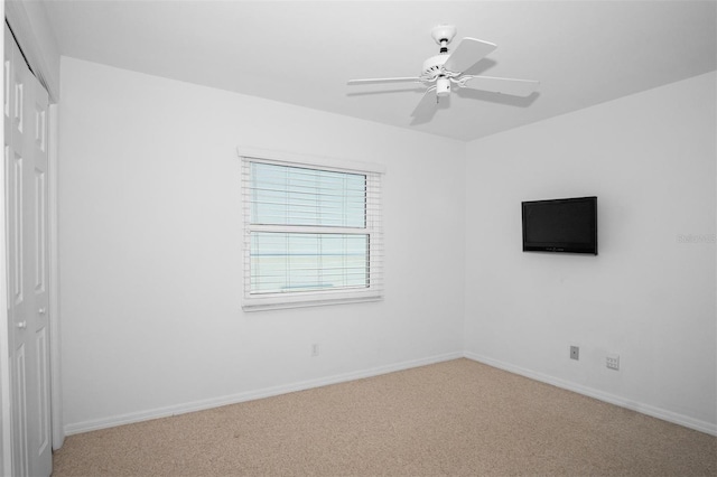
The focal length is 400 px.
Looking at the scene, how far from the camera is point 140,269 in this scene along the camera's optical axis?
9.69ft

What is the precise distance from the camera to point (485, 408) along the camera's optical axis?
3.26 meters

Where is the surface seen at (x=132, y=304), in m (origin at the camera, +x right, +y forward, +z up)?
(-1.66, 2.93, -0.48)

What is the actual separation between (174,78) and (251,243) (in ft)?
4.67

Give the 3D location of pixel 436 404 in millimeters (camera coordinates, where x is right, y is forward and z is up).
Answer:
(648, 3320, -1385)

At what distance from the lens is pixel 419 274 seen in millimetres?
4410

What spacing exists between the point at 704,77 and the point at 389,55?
2.31m

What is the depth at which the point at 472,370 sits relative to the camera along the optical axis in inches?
167

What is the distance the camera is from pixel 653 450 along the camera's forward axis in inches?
102

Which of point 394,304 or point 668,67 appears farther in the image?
point 394,304

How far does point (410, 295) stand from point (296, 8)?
3.02m

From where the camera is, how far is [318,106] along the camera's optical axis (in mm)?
3668

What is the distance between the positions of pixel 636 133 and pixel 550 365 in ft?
7.27

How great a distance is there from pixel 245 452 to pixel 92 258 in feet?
5.58

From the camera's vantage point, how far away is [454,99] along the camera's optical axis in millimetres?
3428

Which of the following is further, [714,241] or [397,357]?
[397,357]

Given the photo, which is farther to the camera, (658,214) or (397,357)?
(397,357)

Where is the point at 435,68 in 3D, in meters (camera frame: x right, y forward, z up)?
(0.41, 2.11, 0.90)

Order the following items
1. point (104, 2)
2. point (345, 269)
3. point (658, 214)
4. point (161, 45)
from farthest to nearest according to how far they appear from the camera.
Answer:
1. point (345, 269)
2. point (658, 214)
3. point (161, 45)
4. point (104, 2)

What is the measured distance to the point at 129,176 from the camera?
292 centimetres

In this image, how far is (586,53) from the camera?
2.58 m

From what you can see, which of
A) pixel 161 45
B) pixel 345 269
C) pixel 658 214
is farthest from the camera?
pixel 345 269

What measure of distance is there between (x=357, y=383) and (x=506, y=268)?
78.4 inches
